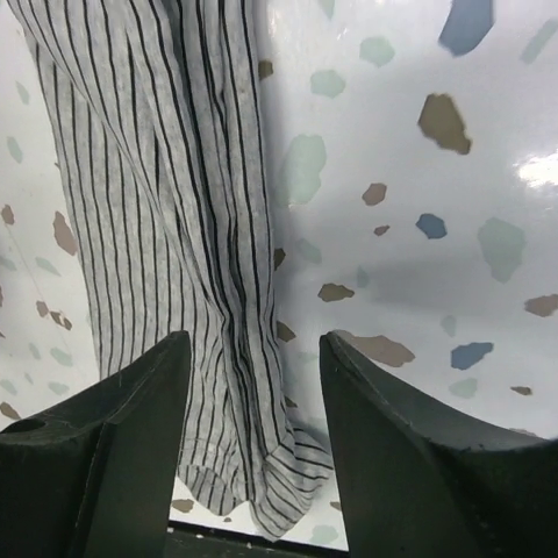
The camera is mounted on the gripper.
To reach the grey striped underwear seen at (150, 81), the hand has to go left.
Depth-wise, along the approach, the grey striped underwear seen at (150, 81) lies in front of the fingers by 2 inches.
